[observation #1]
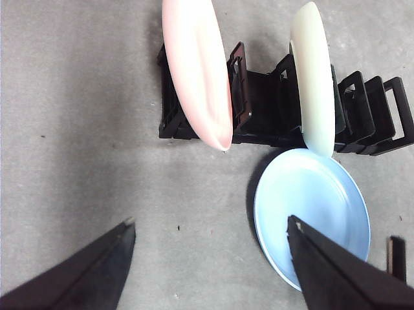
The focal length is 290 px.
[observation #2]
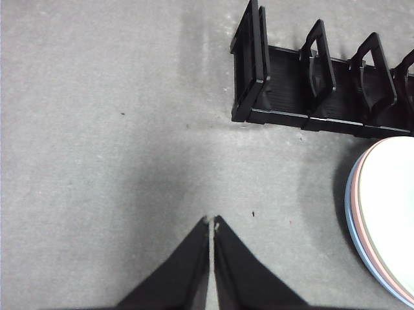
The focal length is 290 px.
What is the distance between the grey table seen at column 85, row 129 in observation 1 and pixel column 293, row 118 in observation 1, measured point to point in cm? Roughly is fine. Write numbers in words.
Twenty-six centimetres.

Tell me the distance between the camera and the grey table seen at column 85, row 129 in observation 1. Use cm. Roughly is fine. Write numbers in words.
Thirty-four centimetres.

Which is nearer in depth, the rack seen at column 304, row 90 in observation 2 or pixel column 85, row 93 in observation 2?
Pixel column 85, row 93 in observation 2.

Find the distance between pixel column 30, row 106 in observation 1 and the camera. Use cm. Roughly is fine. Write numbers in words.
Thirty-two centimetres.

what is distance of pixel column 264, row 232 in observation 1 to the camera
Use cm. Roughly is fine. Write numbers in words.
Thirty-eight centimetres.

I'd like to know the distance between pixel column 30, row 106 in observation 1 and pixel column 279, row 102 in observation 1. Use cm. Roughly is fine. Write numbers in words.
Thirty-three centimetres.

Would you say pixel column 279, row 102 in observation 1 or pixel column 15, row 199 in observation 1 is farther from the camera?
Pixel column 279, row 102 in observation 1.

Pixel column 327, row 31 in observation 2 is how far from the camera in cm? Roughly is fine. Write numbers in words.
Forty-seven centimetres.

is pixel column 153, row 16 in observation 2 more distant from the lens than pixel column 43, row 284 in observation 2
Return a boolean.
True

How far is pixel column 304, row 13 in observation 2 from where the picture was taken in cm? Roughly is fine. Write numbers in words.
Forty-eight centimetres.

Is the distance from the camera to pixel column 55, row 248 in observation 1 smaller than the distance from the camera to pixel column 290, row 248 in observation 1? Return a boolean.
False

